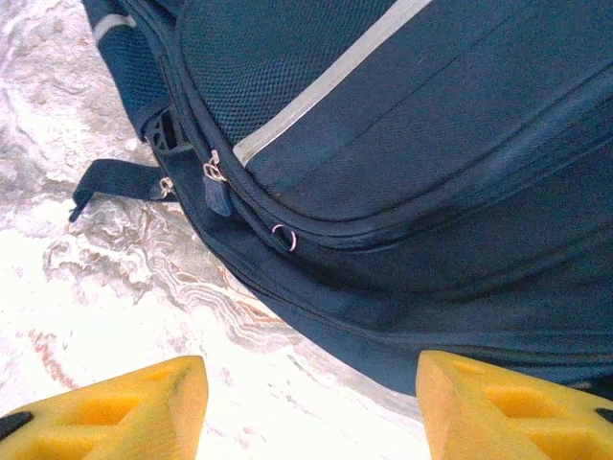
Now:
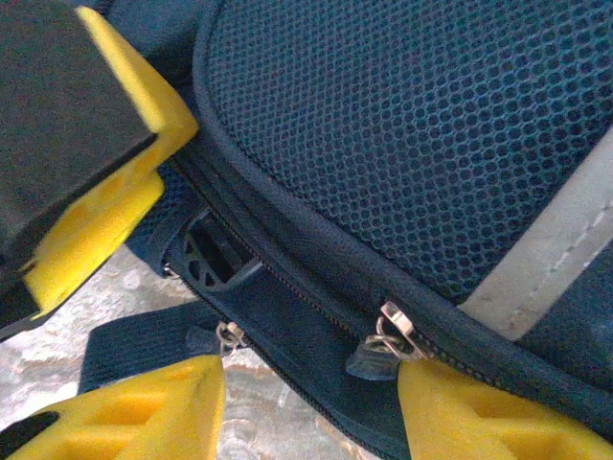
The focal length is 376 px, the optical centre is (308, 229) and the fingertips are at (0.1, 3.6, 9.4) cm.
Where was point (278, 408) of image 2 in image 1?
[190, 240]
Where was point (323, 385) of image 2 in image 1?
[201, 218]
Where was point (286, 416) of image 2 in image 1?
[193, 245]
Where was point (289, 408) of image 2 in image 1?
[196, 242]
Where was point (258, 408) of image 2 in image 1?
[179, 238]
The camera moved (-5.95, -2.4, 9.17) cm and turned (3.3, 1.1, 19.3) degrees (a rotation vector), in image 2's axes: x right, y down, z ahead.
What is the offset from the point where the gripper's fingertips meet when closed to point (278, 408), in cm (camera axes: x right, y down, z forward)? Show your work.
In image 1: (190, 240)
Lens distortion: small
Without the rotation = (190, 240) rotated by (-3.3, -1.1, -19.3) degrees = (195, 302)
Disparity in y = 302 - 408 = -106 px
Pixels from centre = 302 - 229 = 73 px
Depth = (focal length * move down - pixels from centre * move ahead) / disparity = (376 * (-2.4) - 73 * 9.17) / (-106) = (-902.4 - 669.41) / (-106) = -1571.81 / (-106) = 14.8 cm
Right of the camera = (x - centre x) * depth / focal length = (278 - 308) * 14.8 / 376 = -1.2 cm
Down from the camera = (y - centre y) * depth / focal length = (408 - 229) * 14.8 / 376 = 7.0 cm
From the fingertips = (right, down, depth) - fingertips = (-1.2, 7.0, 14.8) - (0.1, 3.6, 9.4) = (-1.3, 3.4, 5.4) cm
Would the fingertips close on that exact spot? no
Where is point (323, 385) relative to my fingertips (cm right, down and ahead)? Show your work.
In image 1: (201, 218)
Lens distortion: small
Without the rotation = (201, 218) rotated by (-3.3, -1.1, -19.3) degrees = (199, 277)
Disparity in x = 199 - 323 = -124 px
Pixels from centre = 199 - 308 = -109 px
Depth = (focal length * move right - pixels from centre * move ahead) / disparity = (376 * (-5.95) - (-109) * 9.17) / (-124) = (-2237.2 - (-999.53)) / (-124) = -1237.67 / (-124) = 10.0 cm
Right of the camera = (x - centre x) * depth / focal length = (323 - 308) * 10.0 / 376 = 0.4 cm
Down from the camera = (y - centre y) * depth / focal length = (385 - 229) * 10.0 / 376 = 4.1 cm
From the fingertips = (right, down, depth) - fingertips = (0.4, 4.1, 10.0) - (0.1, 3.6, 9.4) = (0.3, 0.5, 0.6) cm
Would the fingertips close on that exact spot? yes
